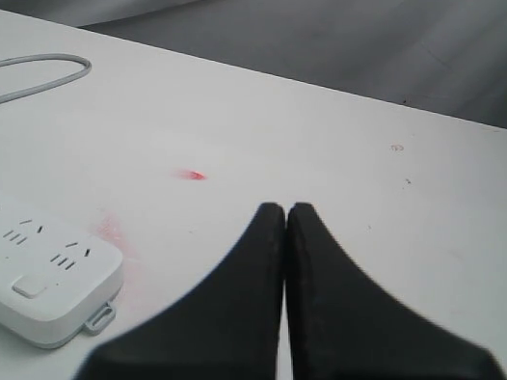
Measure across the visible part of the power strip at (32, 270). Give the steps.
Real span ≈ 7.4 cm
Endpoints: (5, 327), (57, 220)
Span in pixels = sqrt((57 - 5)^2 + (327 - 220)^2) = 119 px
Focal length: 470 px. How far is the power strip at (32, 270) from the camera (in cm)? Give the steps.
Distance from the camera = focal length * real span / span in pixels = 470 * 7.4 / 119 = 29.2 cm
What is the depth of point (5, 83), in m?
0.556
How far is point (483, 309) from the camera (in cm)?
35.9
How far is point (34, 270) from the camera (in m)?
0.280
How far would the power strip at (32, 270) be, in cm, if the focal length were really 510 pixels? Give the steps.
Distance from the camera = focal length * real span / span in pixels = 510 * 7.4 / 119 = 31.7 cm
